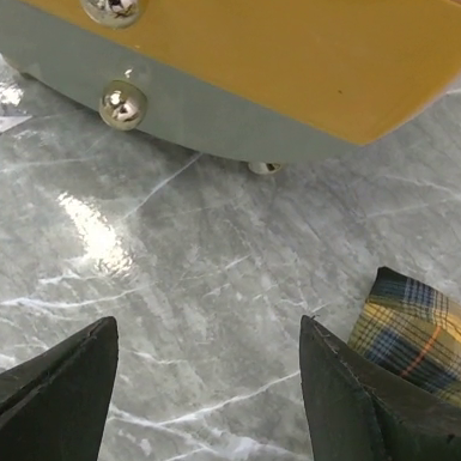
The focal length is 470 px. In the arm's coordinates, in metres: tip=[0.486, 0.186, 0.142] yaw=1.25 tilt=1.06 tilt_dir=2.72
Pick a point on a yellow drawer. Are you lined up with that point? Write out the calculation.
Yellow drawer: pixel (309, 47)
Spot straight below the gripper: (177, 342)
Error right in the image ≈ 0.032 m
Error up in the image ≈ 0.092 m
Image right, in the arm's axes = (cos(yaw), sin(yaw)) = (cos(1.25), sin(1.25)) = (0.315, 0.949)
Image up, in the arm's axes = (-sin(yaw), cos(yaw)) = (-0.949, 0.315)
Move = error right * image right + error up * image up = 0.032 * (0.315, 0.949) + 0.092 * (-0.949, 0.315) = (-0.077, 0.059) m
Target = tip + move = (0.486, 0.186) + (-0.077, 0.059) = (0.409, 0.245) m
Distance to move = sqrt((-0.077)^2 + 0.059^2) = 0.097 m
Lined up (within 0.02 m)? 0.097 >= 0.02, so no
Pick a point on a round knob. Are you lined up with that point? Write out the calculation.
Round knob: pixel (123, 103)
Spot straight below the gripper: (177, 342)
Error right in the image ≈ -0.032 m
Error up in the image ≈ 0.106 m
Image right, in the arm's axes = (cos(yaw), sin(yaw)) = (cos(1.25), sin(1.25)) = (0.315, 0.949)
Image up, in the arm's axes = (-sin(yaw), cos(yaw)) = (-0.949, 0.315)
Move = error right * image right + error up * image up = -0.032 * (0.315, 0.949) + 0.106 * (-0.949, 0.315) = (-0.111, 0.003) m
Target = tip + move = (0.486, 0.186) + (-0.111, 0.003) = (0.375, 0.189) m
Distance to move = sqrt((-0.111)^2 + 0.003^2) = 0.111 m
Lined up (within 0.02 m)? 0.111 >= 0.02, so no
